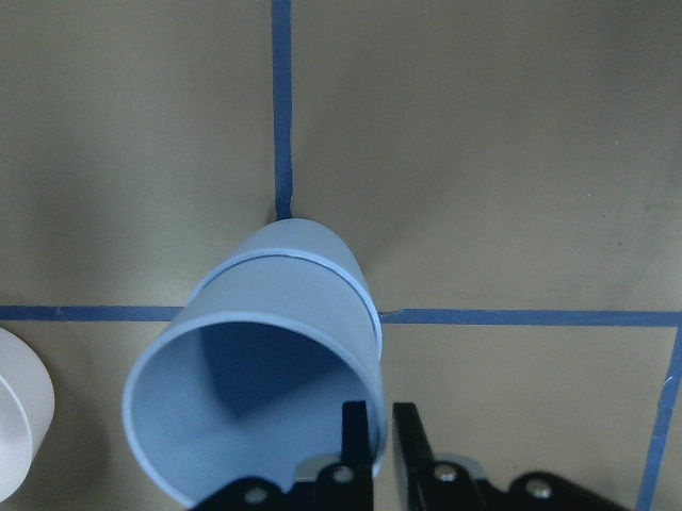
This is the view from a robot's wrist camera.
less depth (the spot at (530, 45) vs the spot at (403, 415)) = spot at (403, 415)
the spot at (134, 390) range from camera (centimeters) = 15.4
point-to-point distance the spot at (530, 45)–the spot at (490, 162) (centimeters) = 6.2
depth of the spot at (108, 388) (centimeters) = 31.5
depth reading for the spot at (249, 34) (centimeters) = 25.6
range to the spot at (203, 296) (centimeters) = 16.2
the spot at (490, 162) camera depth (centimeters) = 27.3
